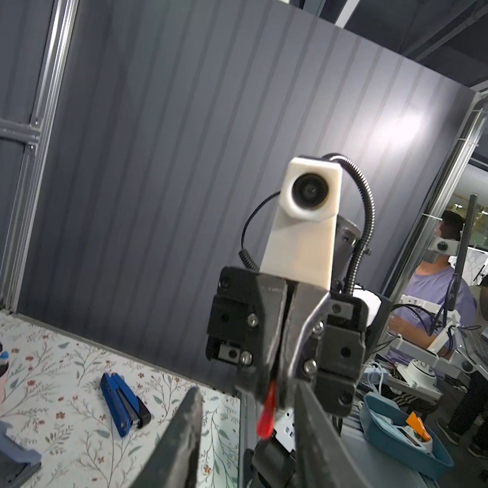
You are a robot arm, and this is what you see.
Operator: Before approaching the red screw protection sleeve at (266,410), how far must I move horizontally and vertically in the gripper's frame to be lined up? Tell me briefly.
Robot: Go 0.5 in to the right and 1.7 in down.
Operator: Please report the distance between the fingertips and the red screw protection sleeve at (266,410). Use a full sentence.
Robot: The red screw protection sleeve at (266,410) sits 2.0 in from the gripper's fingertips.
